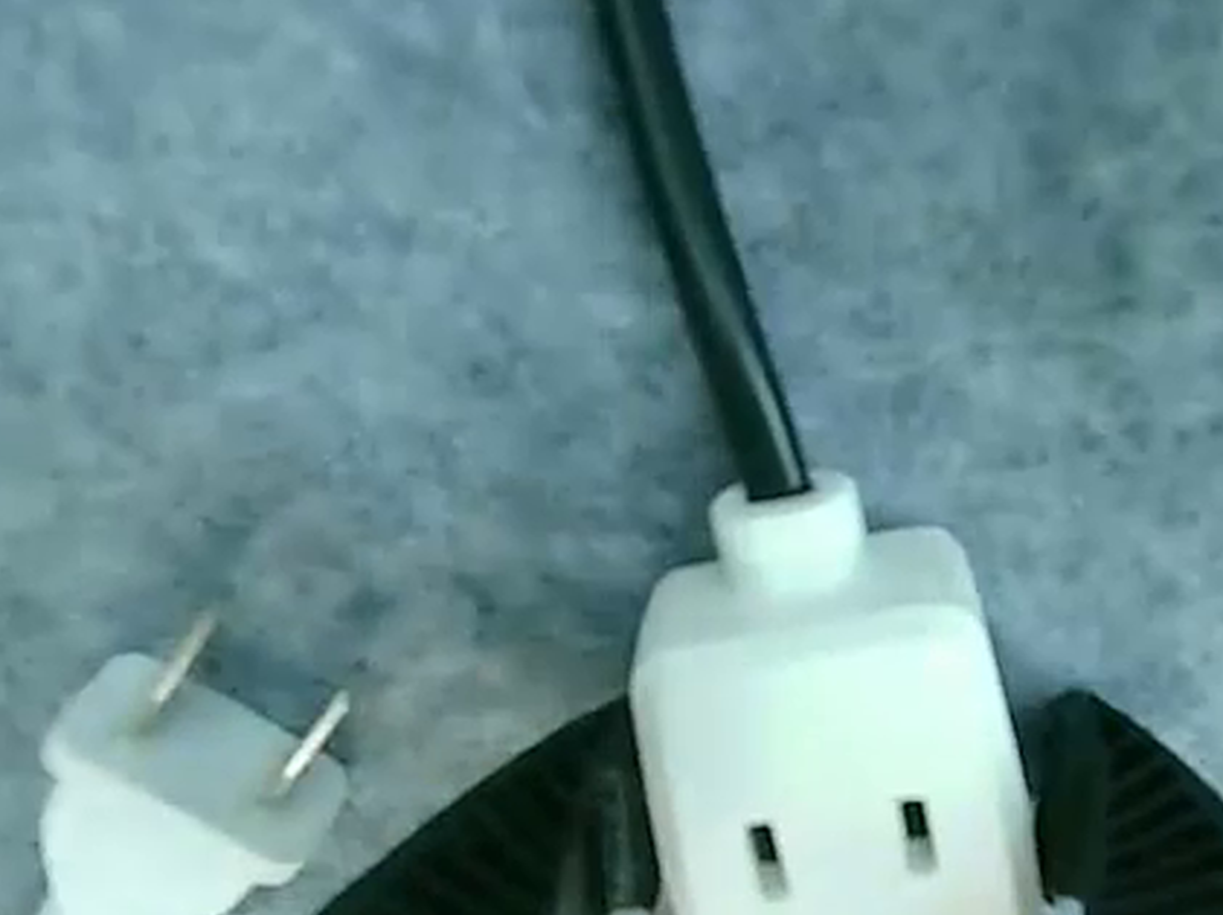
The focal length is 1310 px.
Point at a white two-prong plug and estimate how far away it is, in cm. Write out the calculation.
Location: (184, 803)
Opposite edges: (51, 729), (230, 908)
Apparent size = sqrt((230 - 51)^2 + (908 - 729)^2) = 253 px
Physical size ≈ 2.3 cm
Depth = focal length * physical size / apparent size = 1310 * 2.3 / 253 = 11.9 cm
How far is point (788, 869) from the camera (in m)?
0.105
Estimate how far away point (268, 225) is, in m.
0.108
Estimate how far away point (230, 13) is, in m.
0.101
